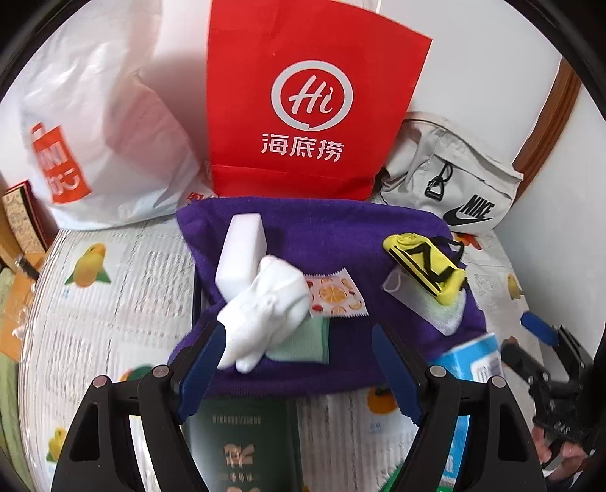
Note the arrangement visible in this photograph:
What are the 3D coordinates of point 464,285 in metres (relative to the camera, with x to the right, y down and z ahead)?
(0.216, 0.029, 0.249)

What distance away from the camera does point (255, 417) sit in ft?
0.399

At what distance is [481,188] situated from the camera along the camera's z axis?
0.946 ft

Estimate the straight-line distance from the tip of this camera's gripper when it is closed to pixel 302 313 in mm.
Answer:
61

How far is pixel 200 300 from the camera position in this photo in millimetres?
198

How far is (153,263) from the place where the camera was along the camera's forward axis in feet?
0.754

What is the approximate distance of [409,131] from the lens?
0.888 feet

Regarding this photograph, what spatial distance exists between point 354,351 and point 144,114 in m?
0.318

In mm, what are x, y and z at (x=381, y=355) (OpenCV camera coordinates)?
(37, 41, 94)

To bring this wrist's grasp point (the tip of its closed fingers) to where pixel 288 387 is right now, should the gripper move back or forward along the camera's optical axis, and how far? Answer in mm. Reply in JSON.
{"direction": "forward", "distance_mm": 28}

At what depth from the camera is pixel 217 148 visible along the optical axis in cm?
24.5

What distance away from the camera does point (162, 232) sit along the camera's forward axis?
0.834 ft

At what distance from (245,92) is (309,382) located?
0.277m

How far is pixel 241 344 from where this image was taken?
0.161 meters

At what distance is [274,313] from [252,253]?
55 millimetres

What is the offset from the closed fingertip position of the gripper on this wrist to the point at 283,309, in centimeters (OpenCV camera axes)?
(-1.3, 0.2, 5.0)

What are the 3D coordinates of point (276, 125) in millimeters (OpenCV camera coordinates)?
(-25, -151, 223)

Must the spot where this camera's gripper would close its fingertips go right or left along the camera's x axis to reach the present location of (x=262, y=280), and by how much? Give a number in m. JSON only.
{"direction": "left", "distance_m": 0.029}

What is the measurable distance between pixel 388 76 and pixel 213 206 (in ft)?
0.797

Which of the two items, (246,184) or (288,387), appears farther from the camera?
(246,184)

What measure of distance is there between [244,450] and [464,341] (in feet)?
0.755

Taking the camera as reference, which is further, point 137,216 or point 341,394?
point 137,216

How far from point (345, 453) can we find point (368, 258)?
22.9 centimetres

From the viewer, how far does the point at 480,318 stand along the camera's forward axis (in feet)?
0.758

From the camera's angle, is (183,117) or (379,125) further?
(183,117)

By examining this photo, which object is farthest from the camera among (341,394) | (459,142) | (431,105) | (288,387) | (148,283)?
(431,105)

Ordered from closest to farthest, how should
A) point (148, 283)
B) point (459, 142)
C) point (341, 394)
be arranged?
point (341, 394), point (148, 283), point (459, 142)
